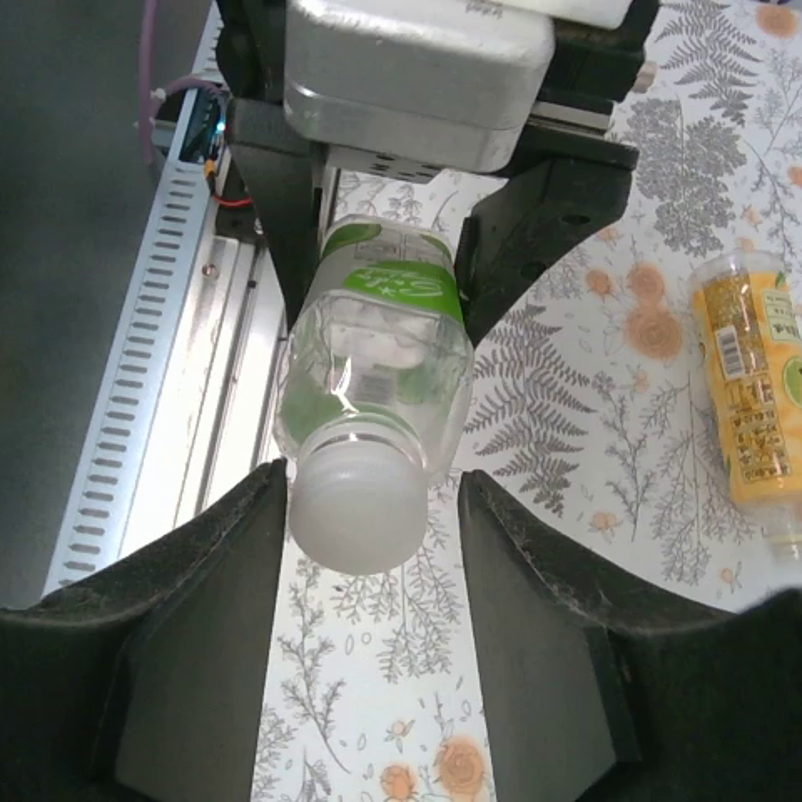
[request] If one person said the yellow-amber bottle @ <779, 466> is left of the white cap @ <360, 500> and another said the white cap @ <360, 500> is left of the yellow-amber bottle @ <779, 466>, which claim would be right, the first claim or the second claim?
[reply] the second claim
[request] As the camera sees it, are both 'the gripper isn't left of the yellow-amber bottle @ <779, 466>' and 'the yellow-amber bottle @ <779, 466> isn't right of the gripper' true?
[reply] no
